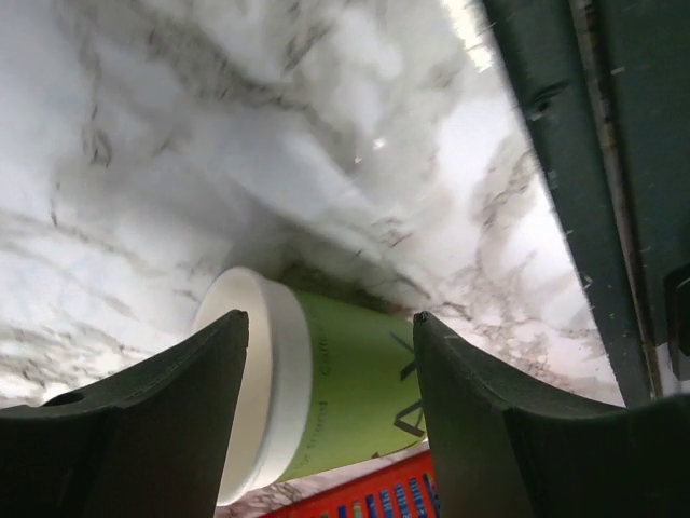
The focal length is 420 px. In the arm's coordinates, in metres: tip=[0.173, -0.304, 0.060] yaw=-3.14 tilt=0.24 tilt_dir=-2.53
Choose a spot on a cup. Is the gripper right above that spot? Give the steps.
Cup: at (329, 399)
Going straight down, the gripper lands at: (312, 235)
Error right in the image ≈ -0.004 m
Error up in the image ≈ -0.021 m
Image right, in the arm's axes = (cos(yaw), sin(yaw)) = (cos(-3.14), sin(-3.14)) = (-1.000, -0.002)
Image up, in the arm's axes = (-sin(yaw), cos(yaw)) = (0.002, -1.000)
Move = error right × image right + error up × image up = -0.004 × (-1.000, -0.002) + (-0.021) × (0.002, -1.000) = (0.004, 0.021) m
New position = tip + move = (0.173, -0.304) + (0.004, 0.021) = (0.177, -0.283) m
Distance to move = √(0.004² + 0.021²) = 0.021 m
Lined up (within 0.02 m)? 0.021 ≥ 0.02, so no
